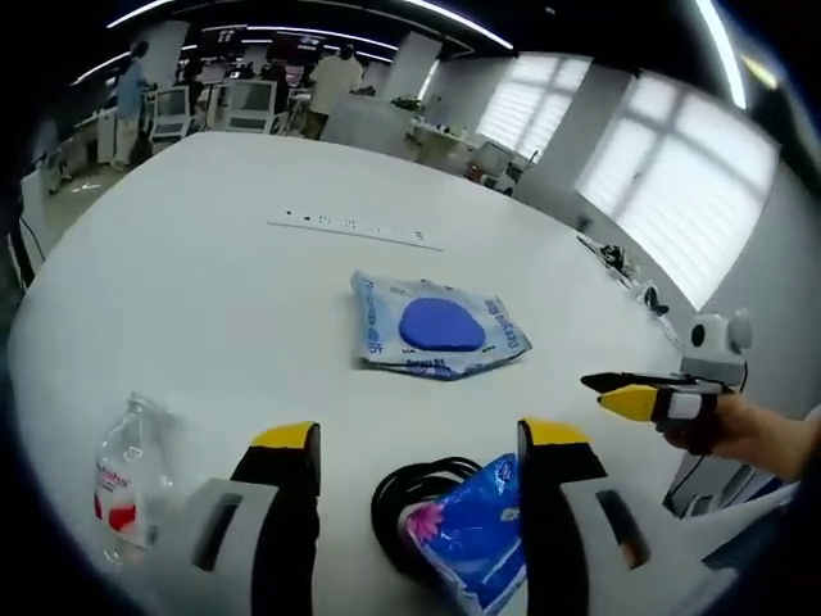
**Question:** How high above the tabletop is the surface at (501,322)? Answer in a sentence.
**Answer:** Its height is 0.016 m.

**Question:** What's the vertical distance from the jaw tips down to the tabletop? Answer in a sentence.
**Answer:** I'd estimate 0.097 m.

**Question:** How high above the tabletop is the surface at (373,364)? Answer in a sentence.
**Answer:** Its height is 0.000 m.

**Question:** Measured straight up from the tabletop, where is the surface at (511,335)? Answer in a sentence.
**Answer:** It's 0.018 m up.

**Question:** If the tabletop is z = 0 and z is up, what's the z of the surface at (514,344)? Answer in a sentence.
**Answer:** It's 0.017 m up.

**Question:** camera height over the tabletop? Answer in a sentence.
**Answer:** The camera is at 0.211 m.

